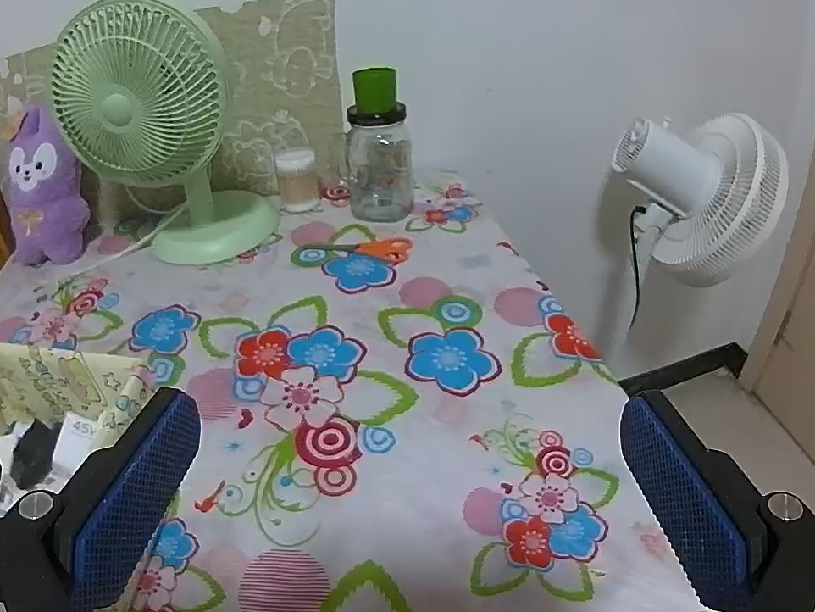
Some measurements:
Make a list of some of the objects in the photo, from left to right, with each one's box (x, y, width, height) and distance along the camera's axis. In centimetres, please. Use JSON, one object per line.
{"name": "purple plush toy", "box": [7, 104, 84, 161], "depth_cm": 57.6}
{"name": "orange scissors", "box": [315, 237, 98, 27], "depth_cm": 60.0}
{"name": "glass jar", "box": [347, 103, 66, 119], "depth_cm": 63.3}
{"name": "white fan", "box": [612, 114, 176, 173], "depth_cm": 68.0}

